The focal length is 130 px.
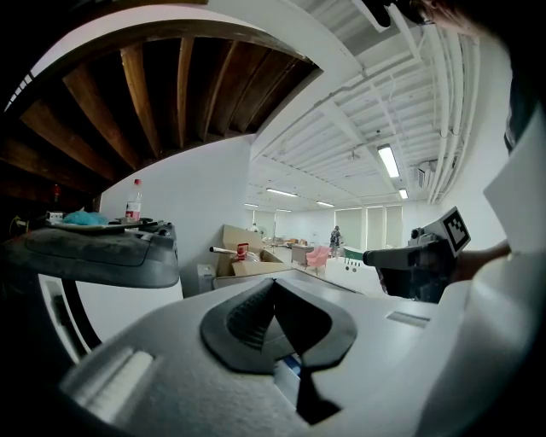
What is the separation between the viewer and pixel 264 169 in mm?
3233

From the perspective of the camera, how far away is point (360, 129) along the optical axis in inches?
59.04

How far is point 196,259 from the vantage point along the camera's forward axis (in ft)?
4.596

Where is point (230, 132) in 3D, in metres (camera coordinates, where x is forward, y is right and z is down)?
(1.531, -0.562, -1.129)

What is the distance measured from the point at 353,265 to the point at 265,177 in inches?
136.34

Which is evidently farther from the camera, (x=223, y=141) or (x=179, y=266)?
(x=223, y=141)

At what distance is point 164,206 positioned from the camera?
3.900 feet

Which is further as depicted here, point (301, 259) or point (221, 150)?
point (301, 259)

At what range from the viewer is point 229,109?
1.052 metres

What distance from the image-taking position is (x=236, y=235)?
1.614 m

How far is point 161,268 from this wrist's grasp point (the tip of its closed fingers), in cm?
36.1

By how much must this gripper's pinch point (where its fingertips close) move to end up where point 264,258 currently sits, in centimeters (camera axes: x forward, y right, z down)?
(153.6, -11.7, 50.2)

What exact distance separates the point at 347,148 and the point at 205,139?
234.1cm

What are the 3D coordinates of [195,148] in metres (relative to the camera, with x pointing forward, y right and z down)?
(1.353, -0.944, -0.839)

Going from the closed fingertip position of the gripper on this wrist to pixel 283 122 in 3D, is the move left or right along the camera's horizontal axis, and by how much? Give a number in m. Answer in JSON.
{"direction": "right", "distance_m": 0.130}

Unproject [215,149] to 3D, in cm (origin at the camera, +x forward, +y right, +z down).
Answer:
(150.3, -74.3, -86.6)

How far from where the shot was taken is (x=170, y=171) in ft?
3.947

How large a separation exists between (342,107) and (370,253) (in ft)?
6.223

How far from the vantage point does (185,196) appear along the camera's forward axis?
1.330 metres

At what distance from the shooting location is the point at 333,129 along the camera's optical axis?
1638mm

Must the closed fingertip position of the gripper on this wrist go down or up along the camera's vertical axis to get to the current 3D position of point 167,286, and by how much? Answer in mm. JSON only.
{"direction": "down", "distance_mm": 136}

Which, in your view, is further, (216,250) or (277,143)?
(277,143)

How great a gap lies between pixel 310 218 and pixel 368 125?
5.022m

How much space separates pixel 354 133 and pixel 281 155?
152.2 centimetres

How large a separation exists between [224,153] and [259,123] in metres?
0.668

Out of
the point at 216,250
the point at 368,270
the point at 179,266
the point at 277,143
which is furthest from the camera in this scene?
the point at 368,270

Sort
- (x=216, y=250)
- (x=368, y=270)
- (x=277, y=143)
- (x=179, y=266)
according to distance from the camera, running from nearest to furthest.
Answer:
(x=216, y=250), (x=179, y=266), (x=277, y=143), (x=368, y=270)
